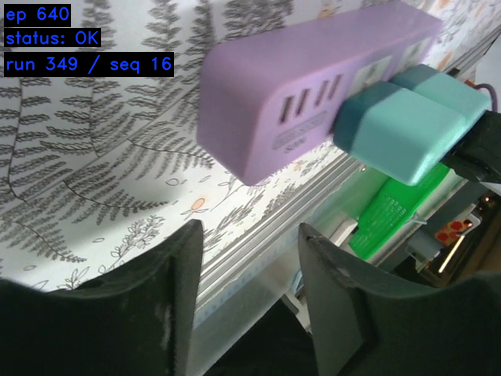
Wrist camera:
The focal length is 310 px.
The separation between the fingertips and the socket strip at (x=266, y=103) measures 7.0cm.
